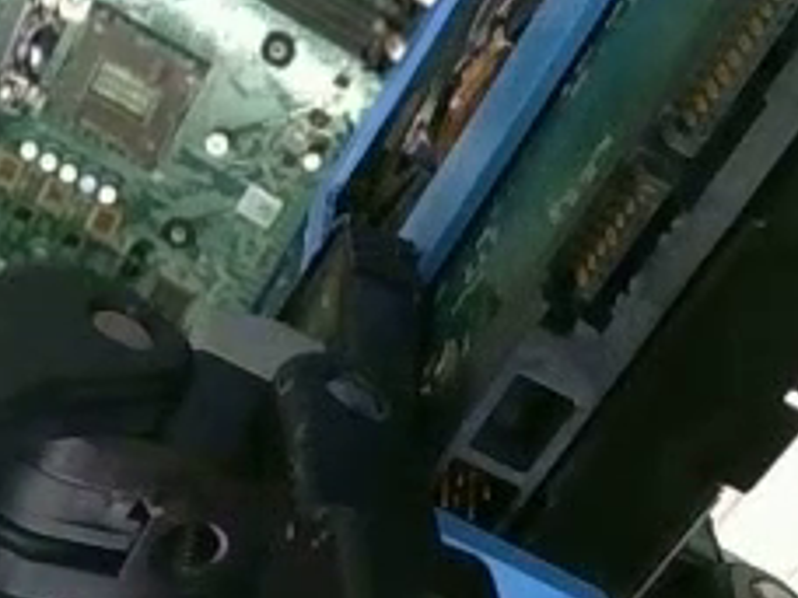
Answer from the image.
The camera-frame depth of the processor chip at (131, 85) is 46 cm.
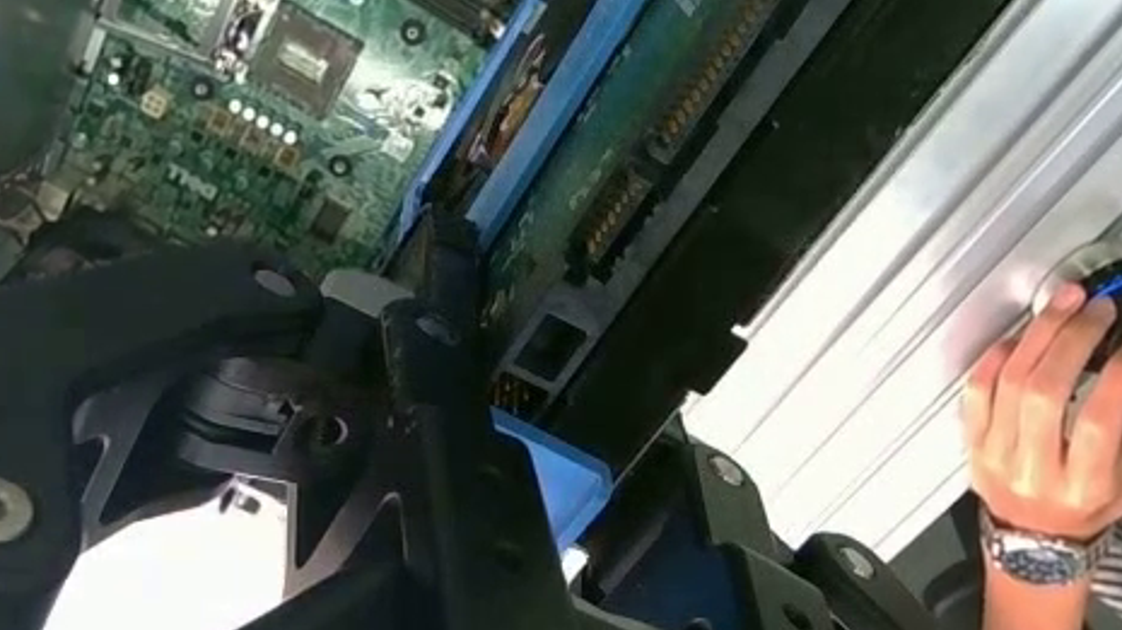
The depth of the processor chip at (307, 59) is 44 cm.
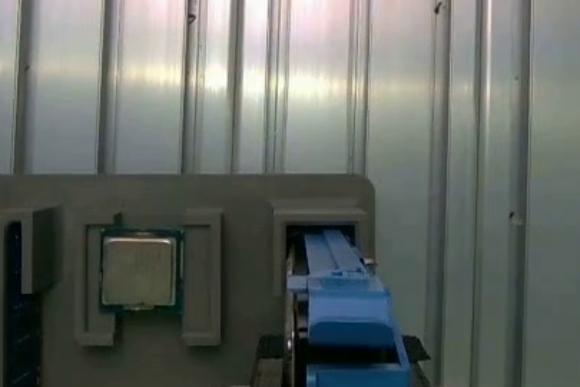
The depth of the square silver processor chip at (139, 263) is 25 cm.
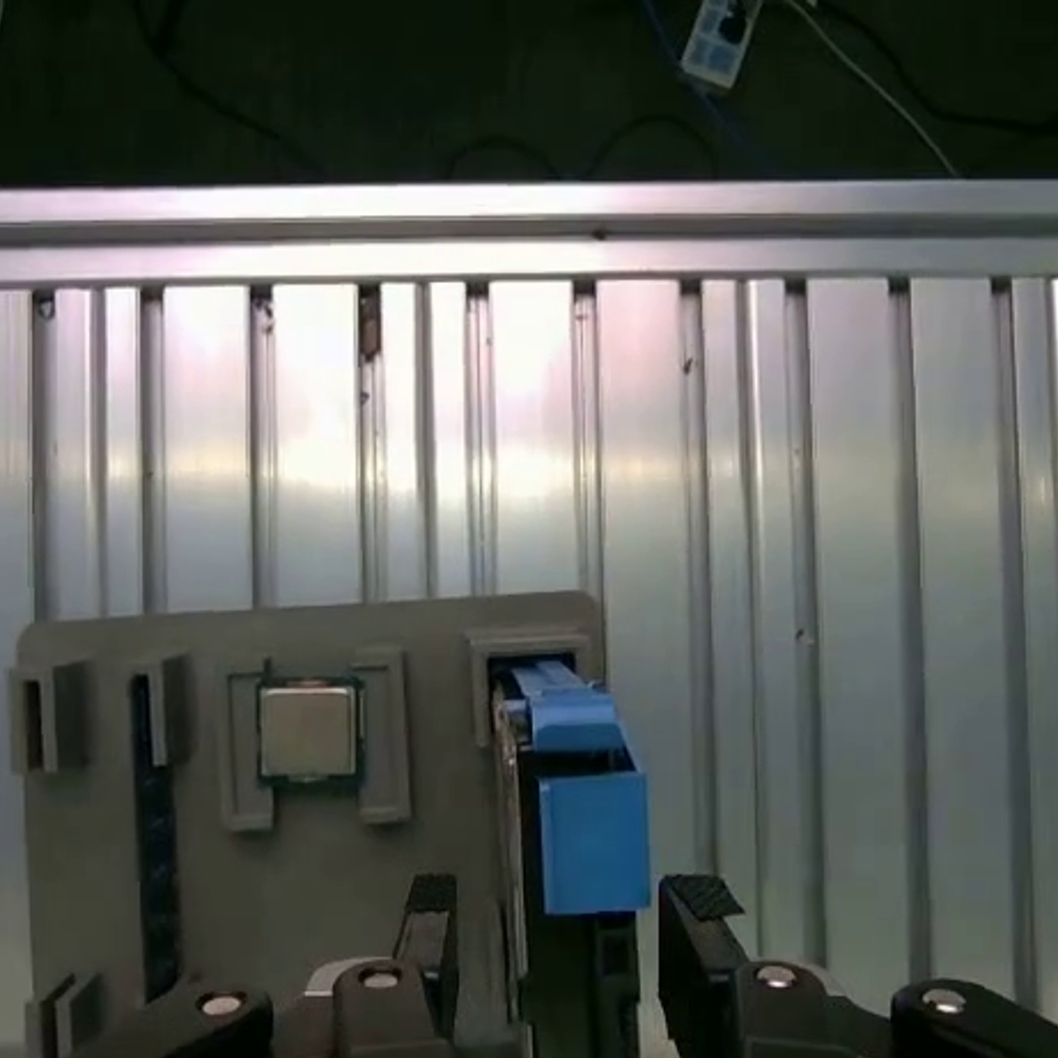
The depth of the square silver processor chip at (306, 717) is 31 cm.
